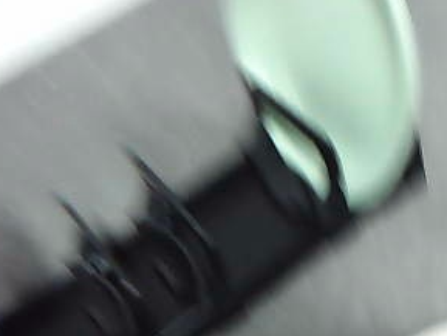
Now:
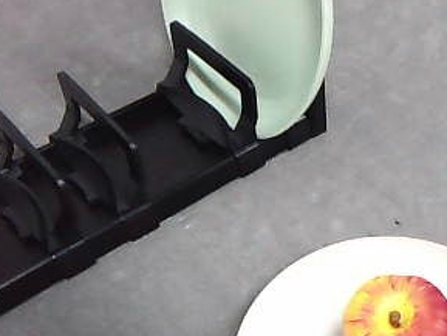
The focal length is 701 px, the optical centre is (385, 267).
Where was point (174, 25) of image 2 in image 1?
[249, 87]
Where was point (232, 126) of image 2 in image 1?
[321, 197]
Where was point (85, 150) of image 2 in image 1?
[169, 235]
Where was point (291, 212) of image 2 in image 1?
[390, 289]
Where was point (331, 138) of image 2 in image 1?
[433, 191]
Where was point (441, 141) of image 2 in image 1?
out of view
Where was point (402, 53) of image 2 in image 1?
out of view
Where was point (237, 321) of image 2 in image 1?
out of view
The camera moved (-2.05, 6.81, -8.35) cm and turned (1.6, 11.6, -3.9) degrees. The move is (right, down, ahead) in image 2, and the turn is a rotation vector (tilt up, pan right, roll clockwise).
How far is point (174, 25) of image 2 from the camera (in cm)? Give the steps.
In image 1: (249, 87)
Lens distortion: small
Without the rotation = (249, 87) rotated by (-1.6, -11.6, 3.9) degrees = (108, 83)
Shift in x = 108 - 174 = -66 px
Pixels from centre = 108 - 385 = -277 px
Depth = (focal length * move right - pixels from centre * move ahead) / shift = (701 * (-2.05) - (-277) * (-8.35)) / (-66) = (-1437.05 - 2312.95) / (-66) = -3750 / (-66) = 56.8 cm
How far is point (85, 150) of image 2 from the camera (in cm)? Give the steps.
In image 1: (169, 235)
Lens distortion: small
Without the rotation = (169, 235) rotated by (-1.6, -11.6, 3.9) degrees = (4, 232)
Shift in y = 232 - 150 = 82 px
Pixels from centre = 232 - 267 = -35 px
Depth = (focal length * move down - pixels from centre * move ahead) / shift = (701 * 6.81 - (-35) * (-8.35)) / 82 = (4773.81 - 292.25) / 82 = 4481.56 / 82 = 54.7 cm
